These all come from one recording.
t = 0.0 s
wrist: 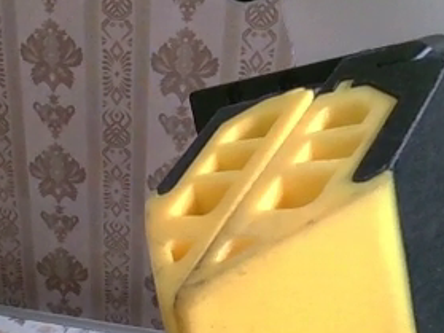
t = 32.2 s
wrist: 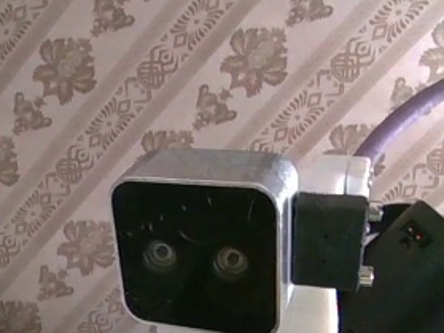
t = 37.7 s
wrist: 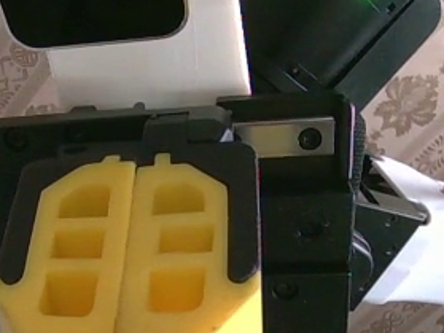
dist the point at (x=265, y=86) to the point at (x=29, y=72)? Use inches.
19.4 inches

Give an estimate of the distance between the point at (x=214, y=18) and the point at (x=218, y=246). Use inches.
2.5 inches

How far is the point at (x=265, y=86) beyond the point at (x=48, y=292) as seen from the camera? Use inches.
4.3 inches

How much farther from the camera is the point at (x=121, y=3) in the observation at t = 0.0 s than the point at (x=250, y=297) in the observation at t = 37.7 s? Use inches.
20.5 inches

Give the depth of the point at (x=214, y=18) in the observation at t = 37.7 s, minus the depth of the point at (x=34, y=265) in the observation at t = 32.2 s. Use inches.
-21.1 inches

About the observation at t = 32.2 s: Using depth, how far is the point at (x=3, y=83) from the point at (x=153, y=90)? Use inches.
6.3 inches

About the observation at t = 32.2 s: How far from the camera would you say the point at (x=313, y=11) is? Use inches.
25.5 inches

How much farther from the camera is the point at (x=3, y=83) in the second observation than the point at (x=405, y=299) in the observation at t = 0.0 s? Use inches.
21.6 inches

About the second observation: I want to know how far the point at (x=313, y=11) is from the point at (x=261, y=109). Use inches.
4.1 inches

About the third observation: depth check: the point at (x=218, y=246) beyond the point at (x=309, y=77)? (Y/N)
N

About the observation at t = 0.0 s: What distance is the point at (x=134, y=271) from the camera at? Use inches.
29.4 inches

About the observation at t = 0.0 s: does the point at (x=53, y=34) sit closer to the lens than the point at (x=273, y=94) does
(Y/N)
N

